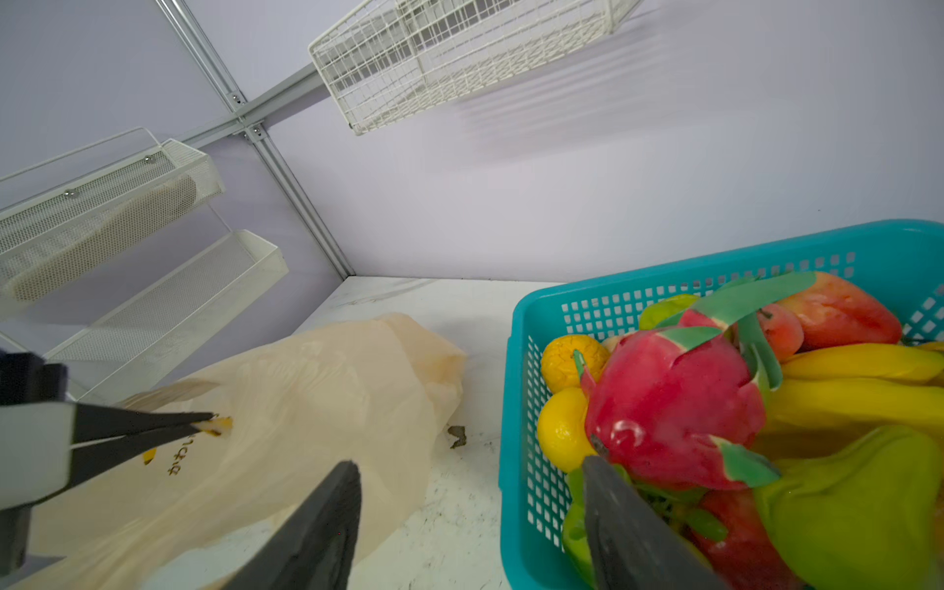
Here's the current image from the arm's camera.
Input: From the camera's viewpoint, on which side of the orange round fruit seen at 564,360 is the yellow bananas not located: left or right?
A. left B. right
Output: A
Input: Going straight to the orange round fruit seen at 564,360 from the yellow bananas, does the wrist move toward the image's right or left side?
A. left B. right
Output: A
Input: Is the green pear's pixel x-coordinate less than half the image width?
A. no B. yes
Output: A
Input: Say someone nudges the green pear straight away from the middle of the picture. Would it slide right or left?
A. left B. right
Output: B
Input: Suppose a robot drags the shiny pink dragon fruit seen at 668,403 a little to the left. Relative to the image, is that away from the centre or toward the centre?
A. away from the centre B. toward the centre
Output: B
Input: What sign is the shiny pink dragon fruit seen at 668,403's horizontal offset from centre if leftward counts as positive, negative or positive?
A. negative B. positive
Output: A
